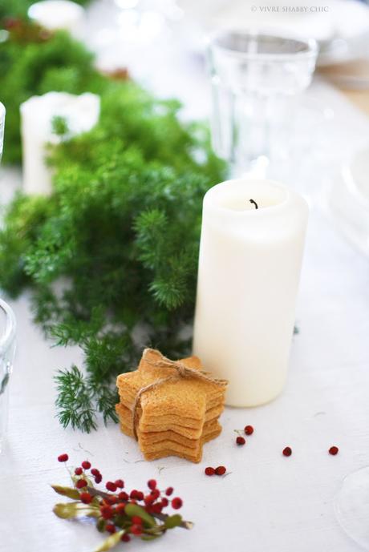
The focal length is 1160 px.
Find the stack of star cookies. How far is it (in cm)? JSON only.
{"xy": [170, 406], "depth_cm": 72.3}
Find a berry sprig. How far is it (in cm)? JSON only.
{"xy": [119, 507], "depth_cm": 68.2}
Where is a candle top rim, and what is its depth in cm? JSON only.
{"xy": [248, 195], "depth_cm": 77.5}
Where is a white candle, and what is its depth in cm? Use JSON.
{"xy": [249, 286], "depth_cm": 75.7}
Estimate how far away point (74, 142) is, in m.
0.973
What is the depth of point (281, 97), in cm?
109.3
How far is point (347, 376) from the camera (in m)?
0.836
